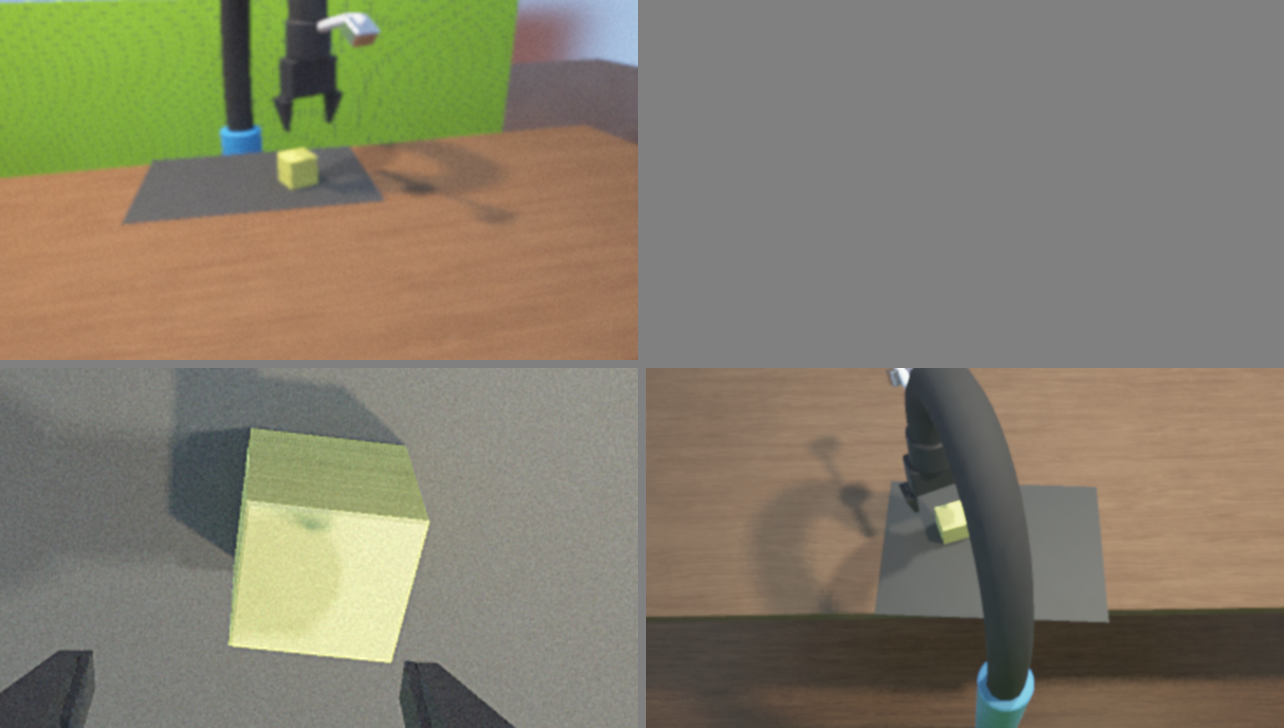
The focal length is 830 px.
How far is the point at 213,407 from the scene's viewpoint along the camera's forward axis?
0.27m

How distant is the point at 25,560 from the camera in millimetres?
292

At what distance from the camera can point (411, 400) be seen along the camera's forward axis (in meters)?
0.27

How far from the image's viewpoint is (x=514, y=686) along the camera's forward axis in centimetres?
33.4

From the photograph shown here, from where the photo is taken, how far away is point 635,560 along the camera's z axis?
304 millimetres

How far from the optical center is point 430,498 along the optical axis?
287 millimetres

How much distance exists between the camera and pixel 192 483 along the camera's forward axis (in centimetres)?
28.0

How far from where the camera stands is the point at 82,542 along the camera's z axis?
29.0cm

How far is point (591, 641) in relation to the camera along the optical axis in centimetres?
32.3
